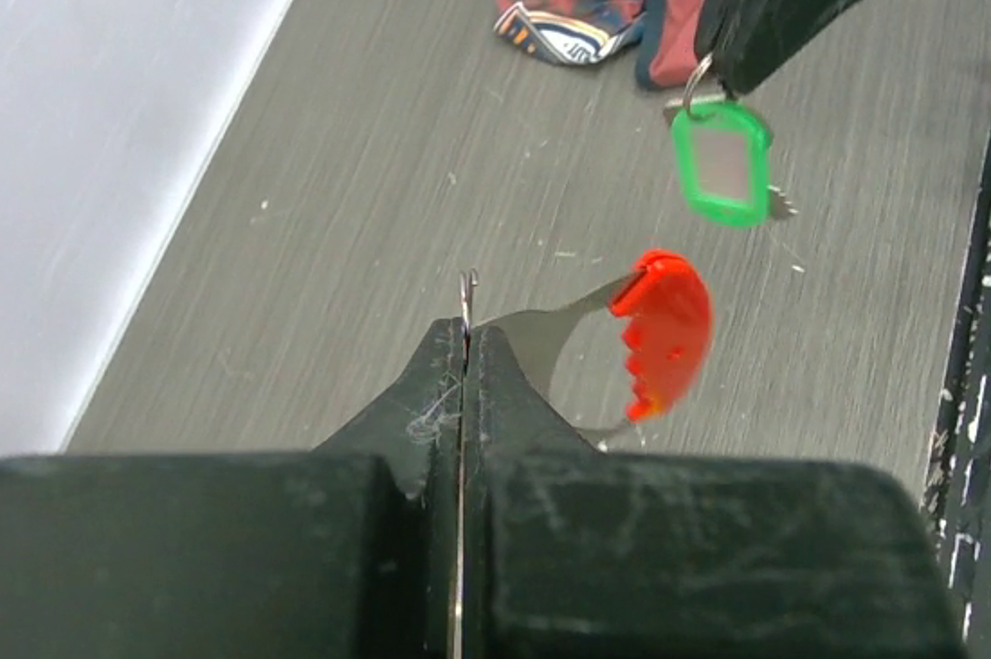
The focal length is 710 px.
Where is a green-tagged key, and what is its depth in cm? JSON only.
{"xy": [719, 137], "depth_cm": 16.0}
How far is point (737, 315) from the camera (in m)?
0.493
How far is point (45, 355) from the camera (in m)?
0.687
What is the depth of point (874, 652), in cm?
3.0
